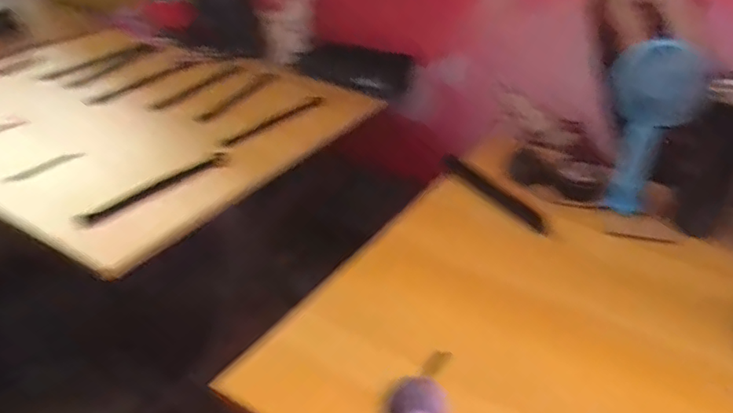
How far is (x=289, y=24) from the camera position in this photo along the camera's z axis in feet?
3.547

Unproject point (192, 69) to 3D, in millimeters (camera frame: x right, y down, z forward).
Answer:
(-300, -237, 1066)

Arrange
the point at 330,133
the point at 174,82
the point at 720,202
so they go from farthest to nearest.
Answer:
the point at 174,82 > the point at 330,133 > the point at 720,202

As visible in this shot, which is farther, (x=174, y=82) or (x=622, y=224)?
(x=174, y=82)

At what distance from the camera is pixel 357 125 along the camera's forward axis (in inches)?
36.76

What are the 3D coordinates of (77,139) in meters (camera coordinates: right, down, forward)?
(-0.499, -0.114, 1.076)

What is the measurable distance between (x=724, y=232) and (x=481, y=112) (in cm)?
45.4

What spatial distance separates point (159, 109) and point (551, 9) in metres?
0.659

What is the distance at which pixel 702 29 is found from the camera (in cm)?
70.8

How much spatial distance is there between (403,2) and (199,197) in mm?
1032

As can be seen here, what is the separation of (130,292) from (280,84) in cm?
41.1

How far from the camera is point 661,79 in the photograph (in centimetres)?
69.4

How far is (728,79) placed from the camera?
0.633m

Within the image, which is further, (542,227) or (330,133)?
(330,133)

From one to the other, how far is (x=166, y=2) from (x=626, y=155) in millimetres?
968

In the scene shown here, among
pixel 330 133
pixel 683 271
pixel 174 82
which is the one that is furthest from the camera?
pixel 174 82

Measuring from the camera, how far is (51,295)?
2.896 feet

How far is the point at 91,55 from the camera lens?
1.179m

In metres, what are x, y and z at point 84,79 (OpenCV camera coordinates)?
(-0.535, -0.240, 1.189)

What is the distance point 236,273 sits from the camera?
98.9 centimetres

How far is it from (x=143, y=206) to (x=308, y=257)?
337 mm

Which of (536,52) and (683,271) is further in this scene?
(536,52)

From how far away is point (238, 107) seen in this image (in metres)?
1.010
